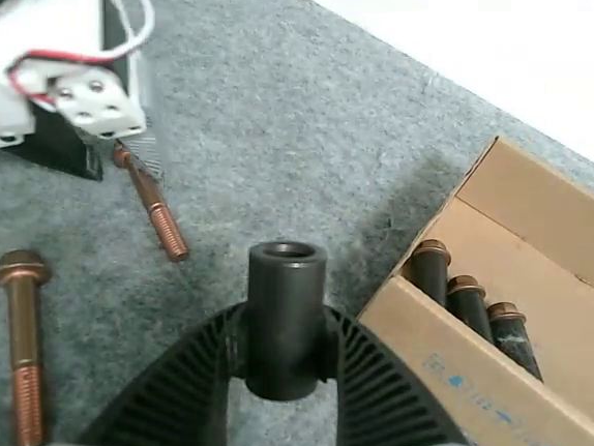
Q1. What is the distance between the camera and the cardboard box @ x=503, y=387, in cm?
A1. 17 cm

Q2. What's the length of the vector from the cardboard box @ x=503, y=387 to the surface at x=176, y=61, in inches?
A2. 10 in

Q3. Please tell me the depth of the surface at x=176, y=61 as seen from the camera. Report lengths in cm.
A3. 30 cm

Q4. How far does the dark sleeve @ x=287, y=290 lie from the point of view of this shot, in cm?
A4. 11 cm

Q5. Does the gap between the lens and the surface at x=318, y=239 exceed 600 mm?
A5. no

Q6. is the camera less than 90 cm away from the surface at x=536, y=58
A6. yes

